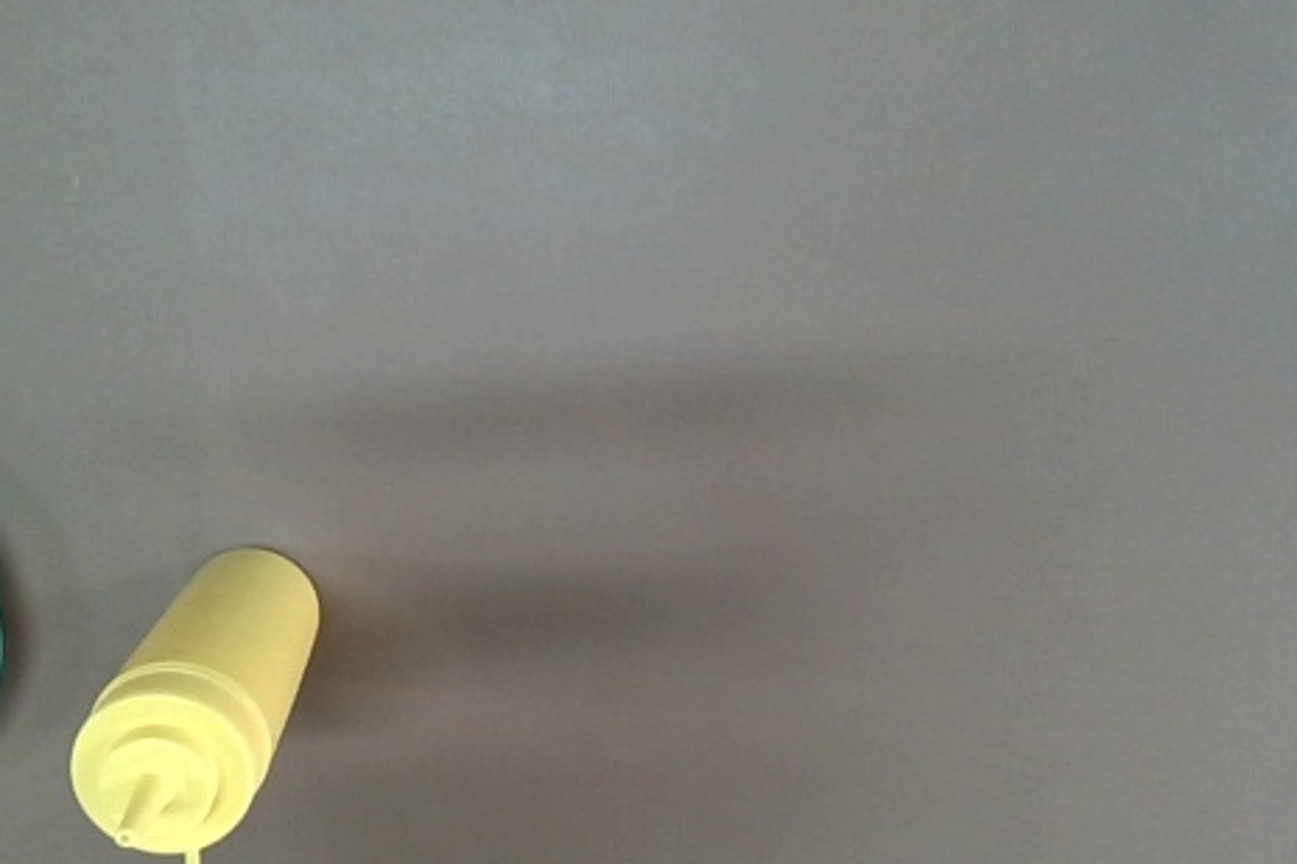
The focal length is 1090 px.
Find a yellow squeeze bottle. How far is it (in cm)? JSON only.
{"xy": [177, 742], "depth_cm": 35.5}
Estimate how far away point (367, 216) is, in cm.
47.0
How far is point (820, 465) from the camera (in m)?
0.507
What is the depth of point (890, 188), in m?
0.471
